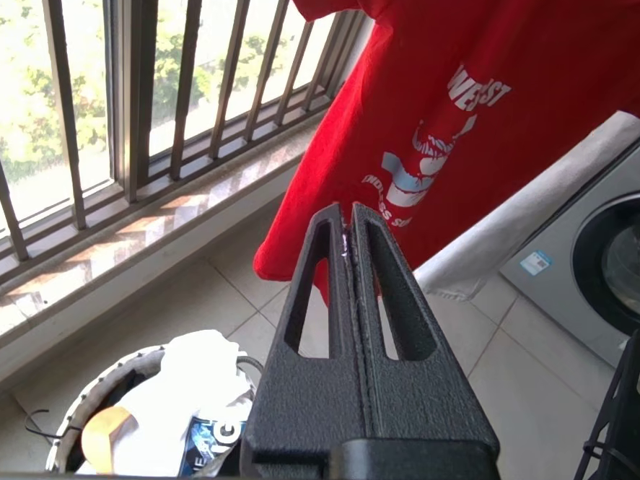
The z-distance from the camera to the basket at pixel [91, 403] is 78.8 centimeters.
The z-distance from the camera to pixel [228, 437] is 83.8 centimeters.
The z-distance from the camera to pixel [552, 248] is 147.5 centimeters.
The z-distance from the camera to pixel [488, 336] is 152.5 centimeters.
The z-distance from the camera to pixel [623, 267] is 141.4 centimeters.
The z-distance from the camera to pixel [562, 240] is 144.1 centimeters.
